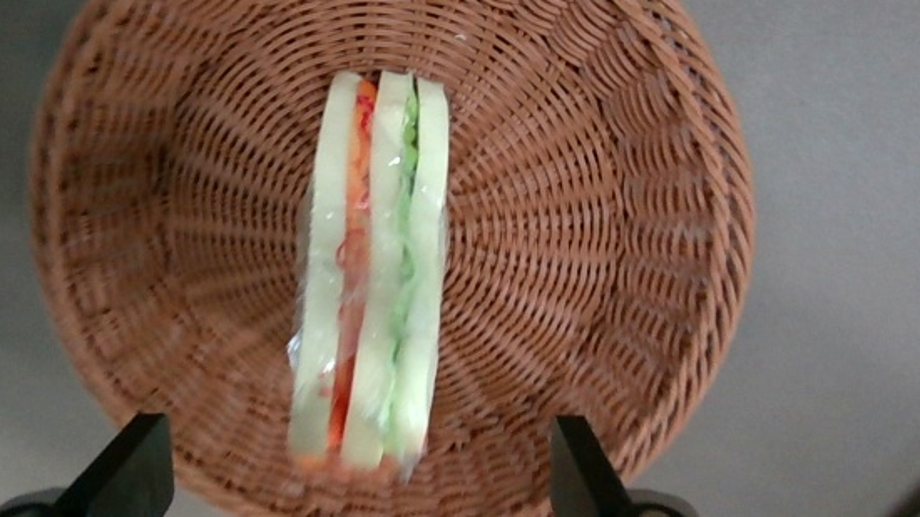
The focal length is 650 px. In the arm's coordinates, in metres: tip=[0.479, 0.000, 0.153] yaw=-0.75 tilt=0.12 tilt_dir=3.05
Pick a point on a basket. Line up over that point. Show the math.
Basket: pixel (601, 196)
Spot straight below the gripper: (391, 338)
Gap right in the picture ≈ 0.083 m
Gap up in the picture ≈ 0.030 m
Picture right, in the arm's axes = (cos(yaw), sin(yaw)) = (cos(-0.75), sin(-0.75)) = (0.732, -0.682)
Picture up, in the arm's axes = (-sin(yaw), cos(yaw)) = (0.682, 0.732)
Move = gap right × picture right + gap up × picture up = 0.083 × (0.732, -0.682) + 0.030 × (0.682, 0.732) = (0.081, -0.035) m
Goal = tip + move = (0.479, 0.000) + (0.081, -0.035) = (0.560, -0.035) m
Length of the move = √(0.081² + (-0.035)²) = 0.088 m
Already lined up (within 0.02 m)? 0.088 ≥ 0.02, so no
